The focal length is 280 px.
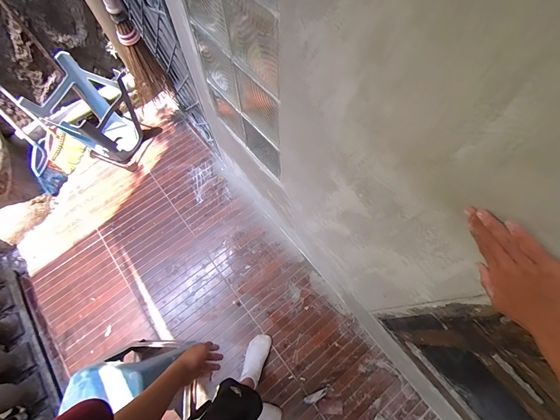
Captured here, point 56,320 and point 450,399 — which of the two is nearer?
point 450,399

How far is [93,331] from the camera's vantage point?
1299mm

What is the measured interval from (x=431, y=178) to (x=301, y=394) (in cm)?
114.1

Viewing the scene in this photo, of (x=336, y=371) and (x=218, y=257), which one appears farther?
(x=218, y=257)

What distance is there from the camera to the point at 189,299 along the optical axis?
1.35 metres

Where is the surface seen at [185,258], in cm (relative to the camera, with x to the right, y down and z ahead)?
(-49.2, 25.3, 144.5)

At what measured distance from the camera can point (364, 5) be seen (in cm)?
33.9

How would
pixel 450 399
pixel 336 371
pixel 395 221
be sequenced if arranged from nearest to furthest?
pixel 395 221 < pixel 450 399 < pixel 336 371

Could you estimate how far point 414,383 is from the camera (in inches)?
47.01

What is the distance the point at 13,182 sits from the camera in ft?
4.39

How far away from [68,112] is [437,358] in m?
2.21

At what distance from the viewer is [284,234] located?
1431 millimetres

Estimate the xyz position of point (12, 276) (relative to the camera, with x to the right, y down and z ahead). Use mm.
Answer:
(-1366, 338, 1423)

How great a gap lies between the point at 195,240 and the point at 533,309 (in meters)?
1.37

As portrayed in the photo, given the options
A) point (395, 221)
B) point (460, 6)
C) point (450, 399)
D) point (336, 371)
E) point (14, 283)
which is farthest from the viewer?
point (14, 283)

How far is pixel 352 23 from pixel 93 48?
158.8cm

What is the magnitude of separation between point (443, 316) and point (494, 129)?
0.48 meters

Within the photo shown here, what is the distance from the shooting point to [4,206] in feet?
4.32

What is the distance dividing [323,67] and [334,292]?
109.4 cm

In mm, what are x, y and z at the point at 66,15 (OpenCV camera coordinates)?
(-944, -863, 1233)

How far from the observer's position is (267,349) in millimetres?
1261

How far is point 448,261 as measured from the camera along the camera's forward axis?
503 mm

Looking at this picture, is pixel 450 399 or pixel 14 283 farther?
pixel 14 283
